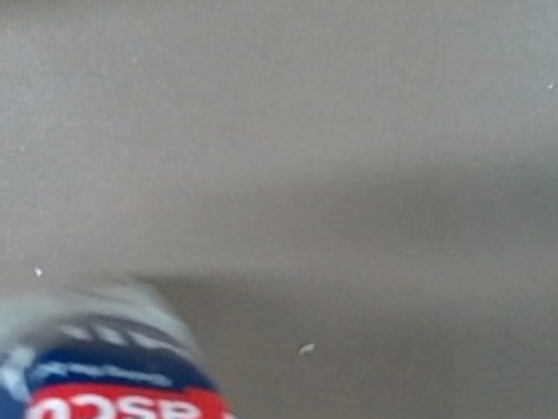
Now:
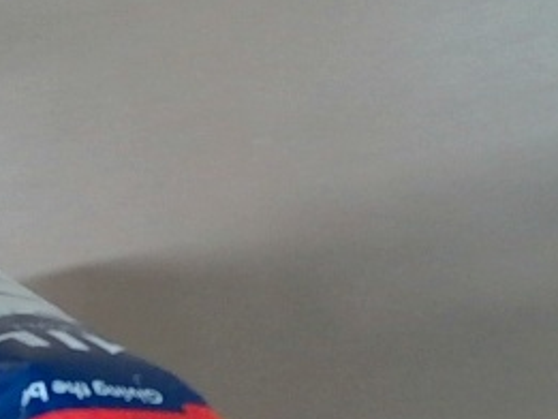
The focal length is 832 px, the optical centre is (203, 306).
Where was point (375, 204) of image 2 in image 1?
out of view
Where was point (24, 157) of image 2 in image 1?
[287, 88]
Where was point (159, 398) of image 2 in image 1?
moved
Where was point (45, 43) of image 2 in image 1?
out of view
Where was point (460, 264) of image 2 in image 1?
out of view
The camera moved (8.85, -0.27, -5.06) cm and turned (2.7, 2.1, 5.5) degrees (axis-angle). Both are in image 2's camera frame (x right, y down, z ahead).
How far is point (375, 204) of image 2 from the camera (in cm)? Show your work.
Match in image 1: out of view, so can't triangulate
Depth by eye ≈ 36.7 cm
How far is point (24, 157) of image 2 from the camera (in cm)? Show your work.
Match in image 1: (287, 88)
Lens distortion: small
Corrected for the turn = (287, 88) rotated by (-2.7, -2.1, -5.5) degrees = (236, 124)
Parallax in x = 236 − 24 = 212 px
Pixels from centre = 236 − 203 = 33 px
Depth = (focal length × move right − pixels from centre × move ahead) / parallax = (832 × 8.85 − 33 × (-5.06)) / 212 = (7363.2 − (-166.98)) / 212 = 7530.18 / 212 = 35.5 cm
